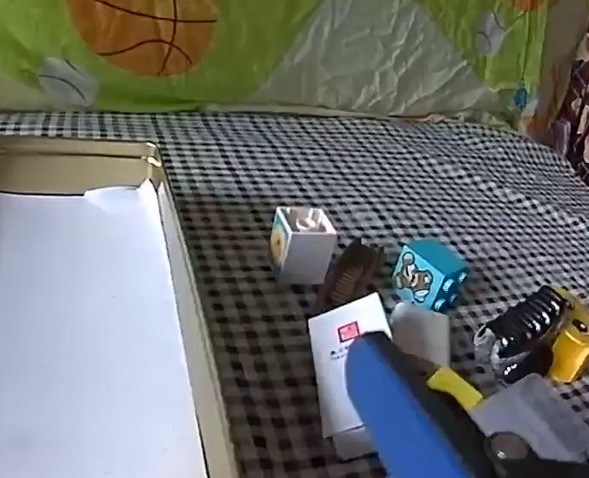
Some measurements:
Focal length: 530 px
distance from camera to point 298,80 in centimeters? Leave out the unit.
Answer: 57.1
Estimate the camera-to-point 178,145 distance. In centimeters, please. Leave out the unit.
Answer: 47.8
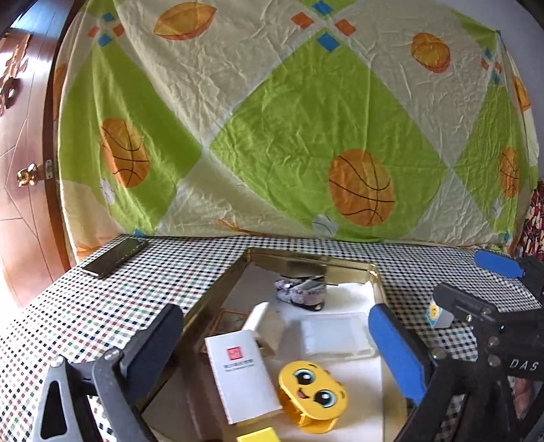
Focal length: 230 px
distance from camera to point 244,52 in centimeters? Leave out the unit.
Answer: 35.0
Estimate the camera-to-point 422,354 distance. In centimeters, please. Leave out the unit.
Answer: 5.8
